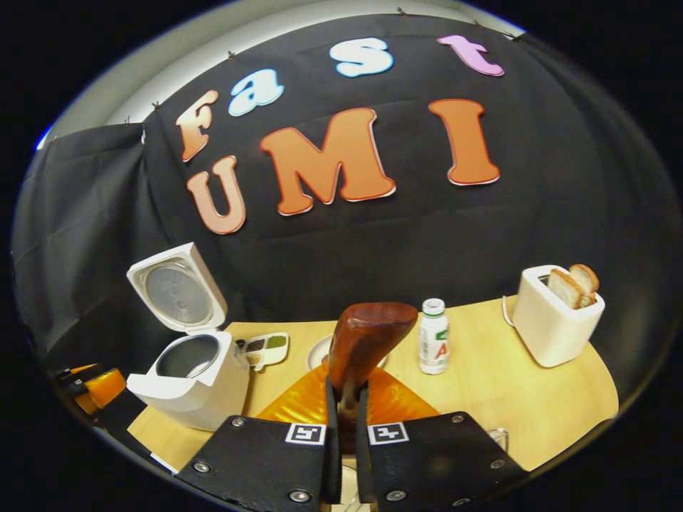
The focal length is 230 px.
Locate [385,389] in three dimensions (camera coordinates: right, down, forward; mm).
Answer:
(23, 78, 98)

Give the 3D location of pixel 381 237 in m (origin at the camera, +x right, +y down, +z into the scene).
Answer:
(0.116, -0.062, 0.650)

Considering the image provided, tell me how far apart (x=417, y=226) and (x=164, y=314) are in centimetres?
75.5

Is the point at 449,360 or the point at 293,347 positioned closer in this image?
the point at 449,360

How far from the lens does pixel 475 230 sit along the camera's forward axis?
569 millimetres

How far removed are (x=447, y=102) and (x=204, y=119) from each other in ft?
2.807

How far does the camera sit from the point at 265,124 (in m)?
0.591

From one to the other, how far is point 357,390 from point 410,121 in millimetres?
667

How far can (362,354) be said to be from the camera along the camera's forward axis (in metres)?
0.083

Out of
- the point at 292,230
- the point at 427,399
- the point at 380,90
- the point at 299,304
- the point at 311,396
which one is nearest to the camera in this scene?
the point at 311,396

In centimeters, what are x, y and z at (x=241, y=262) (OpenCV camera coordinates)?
(-38.2, 2.5, 81.7)

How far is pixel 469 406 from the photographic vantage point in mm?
276

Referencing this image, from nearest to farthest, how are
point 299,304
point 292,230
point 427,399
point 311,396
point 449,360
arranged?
1. point 311,396
2. point 427,399
3. point 449,360
4. point 292,230
5. point 299,304

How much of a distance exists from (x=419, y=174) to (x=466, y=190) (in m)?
0.140

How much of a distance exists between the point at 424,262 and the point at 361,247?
19.6cm

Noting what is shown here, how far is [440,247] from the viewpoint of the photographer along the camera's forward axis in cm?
61.4

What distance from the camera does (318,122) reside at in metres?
0.561

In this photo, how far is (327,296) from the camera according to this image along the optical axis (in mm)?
774

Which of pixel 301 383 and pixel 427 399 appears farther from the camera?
pixel 427 399

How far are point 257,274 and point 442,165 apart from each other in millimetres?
740

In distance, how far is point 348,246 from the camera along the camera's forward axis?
2.254 feet

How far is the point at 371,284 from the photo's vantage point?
0.715 m

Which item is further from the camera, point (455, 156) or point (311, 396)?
point (455, 156)
